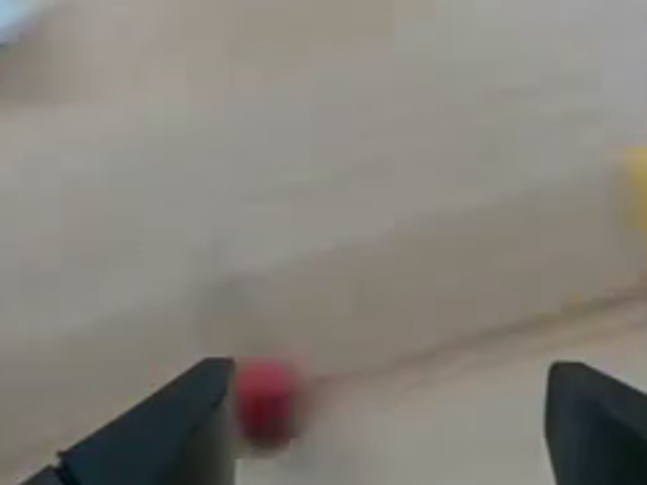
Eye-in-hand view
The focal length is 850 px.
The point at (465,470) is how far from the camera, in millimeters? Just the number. 205
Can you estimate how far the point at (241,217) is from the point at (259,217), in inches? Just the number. 0.2
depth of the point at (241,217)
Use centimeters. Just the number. 20.9
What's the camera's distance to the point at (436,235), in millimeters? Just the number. 202
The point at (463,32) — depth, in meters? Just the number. 0.198
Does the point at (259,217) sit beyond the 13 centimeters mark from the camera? Yes.
